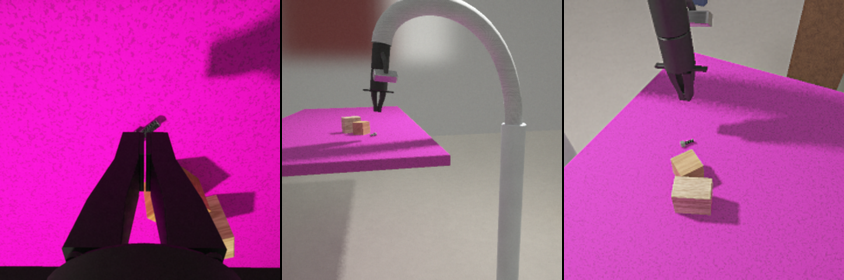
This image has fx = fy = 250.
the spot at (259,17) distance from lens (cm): 18
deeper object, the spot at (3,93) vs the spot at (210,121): spot at (210,121)
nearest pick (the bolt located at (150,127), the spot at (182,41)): spot at (182,41)
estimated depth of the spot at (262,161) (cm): 27
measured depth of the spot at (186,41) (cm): 19
